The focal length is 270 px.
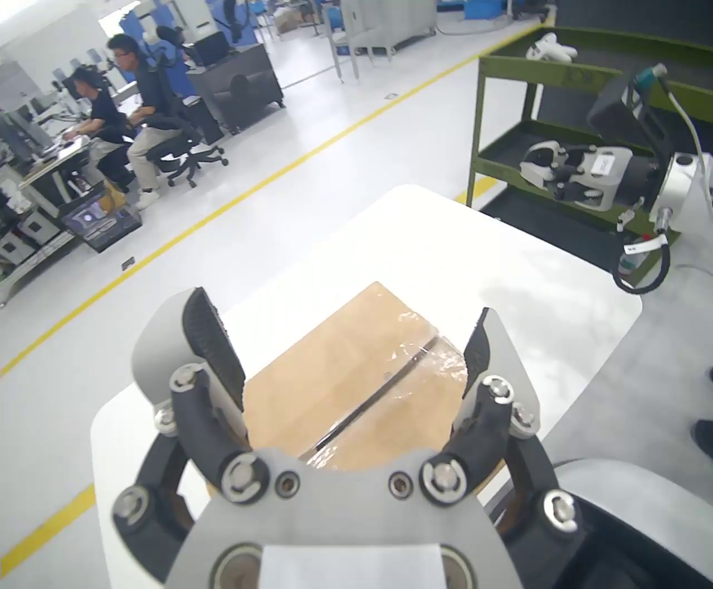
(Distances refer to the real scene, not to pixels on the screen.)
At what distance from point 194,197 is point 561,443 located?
9.704 feet

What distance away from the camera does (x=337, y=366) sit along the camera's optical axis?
319 millimetres

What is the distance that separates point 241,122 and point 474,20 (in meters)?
3.812

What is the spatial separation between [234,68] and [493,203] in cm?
291.4

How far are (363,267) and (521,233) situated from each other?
1.126 ft

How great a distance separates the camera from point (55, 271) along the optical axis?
235.6 cm

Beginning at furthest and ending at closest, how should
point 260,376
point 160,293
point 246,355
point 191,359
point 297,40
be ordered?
point 297,40, point 160,293, point 246,355, point 260,376, point 191,359

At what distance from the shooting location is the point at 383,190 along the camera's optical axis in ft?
5.750

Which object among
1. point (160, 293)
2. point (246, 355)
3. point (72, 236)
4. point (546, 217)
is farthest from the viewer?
point (72, 236)

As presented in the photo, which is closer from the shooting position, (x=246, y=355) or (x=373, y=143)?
(x=246, y=355)

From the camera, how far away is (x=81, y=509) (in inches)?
40.52

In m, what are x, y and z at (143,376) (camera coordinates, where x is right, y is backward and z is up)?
(-0.066, -0.085, -0.026)

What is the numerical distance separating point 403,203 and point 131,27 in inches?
173.32

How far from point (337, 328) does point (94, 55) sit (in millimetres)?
6202

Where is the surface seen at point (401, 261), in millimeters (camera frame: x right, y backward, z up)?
(124, -594, 81)

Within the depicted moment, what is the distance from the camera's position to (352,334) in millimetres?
337

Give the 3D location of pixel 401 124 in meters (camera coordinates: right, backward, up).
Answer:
(0.475, -2.204, 1.461)

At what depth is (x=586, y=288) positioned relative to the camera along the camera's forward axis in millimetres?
448

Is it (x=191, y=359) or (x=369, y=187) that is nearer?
(x=191, y=359)

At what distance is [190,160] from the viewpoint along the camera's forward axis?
2.572 metres

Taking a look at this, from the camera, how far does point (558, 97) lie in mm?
1017

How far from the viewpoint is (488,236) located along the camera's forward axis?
1.864 ft

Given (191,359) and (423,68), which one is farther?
(423,68)
